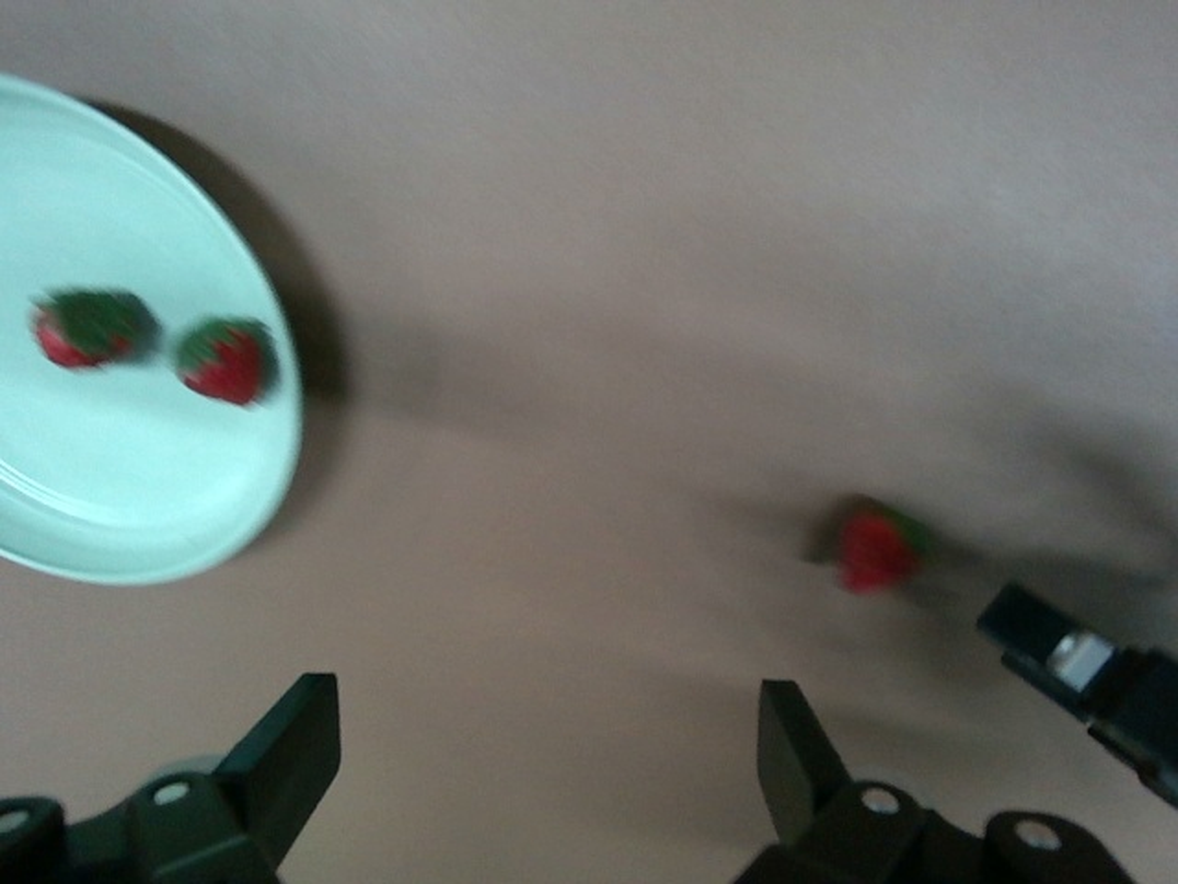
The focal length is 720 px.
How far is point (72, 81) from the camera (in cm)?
25.4
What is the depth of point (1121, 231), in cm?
25.5
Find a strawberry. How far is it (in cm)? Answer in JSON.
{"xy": [223, 358], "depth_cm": 26.1}
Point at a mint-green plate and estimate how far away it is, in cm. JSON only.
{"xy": [137, 479], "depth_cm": 31.0}
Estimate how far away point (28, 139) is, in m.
0.254
